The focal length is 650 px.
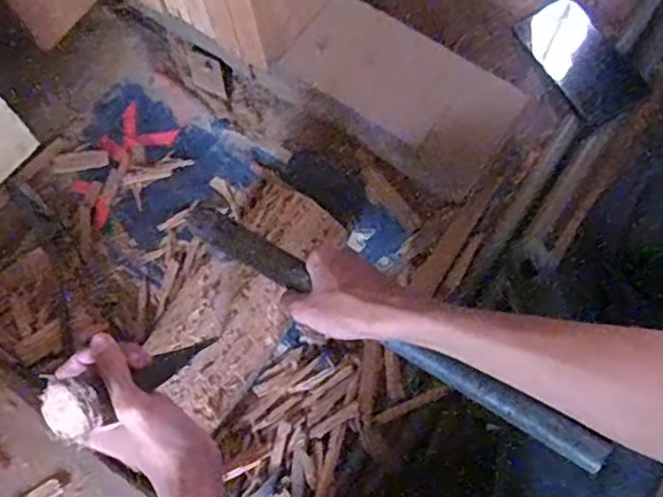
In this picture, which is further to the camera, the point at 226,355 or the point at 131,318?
the point at 131,318

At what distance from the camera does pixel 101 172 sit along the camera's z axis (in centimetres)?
75.5

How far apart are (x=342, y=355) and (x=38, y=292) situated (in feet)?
1.102

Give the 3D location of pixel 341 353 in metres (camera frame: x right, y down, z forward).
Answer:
(0.010, 0.107, 0.649)

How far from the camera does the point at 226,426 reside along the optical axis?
2.105 feet

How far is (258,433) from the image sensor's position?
628 millimetres

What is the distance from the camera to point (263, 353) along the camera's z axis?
2.123 ft

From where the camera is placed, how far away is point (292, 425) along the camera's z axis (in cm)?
62.4

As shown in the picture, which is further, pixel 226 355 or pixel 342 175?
pixel 342 175

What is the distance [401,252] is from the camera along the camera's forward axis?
708 mm

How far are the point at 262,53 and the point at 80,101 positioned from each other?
24.7 cm

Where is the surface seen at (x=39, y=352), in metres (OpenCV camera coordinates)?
(-0.304, 0.109, 0.666)

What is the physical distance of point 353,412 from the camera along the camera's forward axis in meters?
0.627

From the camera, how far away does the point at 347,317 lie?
0.499 meters

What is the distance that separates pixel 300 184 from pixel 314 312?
25.8 centimetres

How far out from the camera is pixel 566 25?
0.778m

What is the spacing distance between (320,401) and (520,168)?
1.049ft

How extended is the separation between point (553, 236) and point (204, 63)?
0.441 metres

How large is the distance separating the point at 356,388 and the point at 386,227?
183 mm

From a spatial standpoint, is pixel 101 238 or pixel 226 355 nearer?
pixel 226 355

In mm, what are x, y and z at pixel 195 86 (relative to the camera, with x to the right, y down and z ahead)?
(-160, -186, 775)
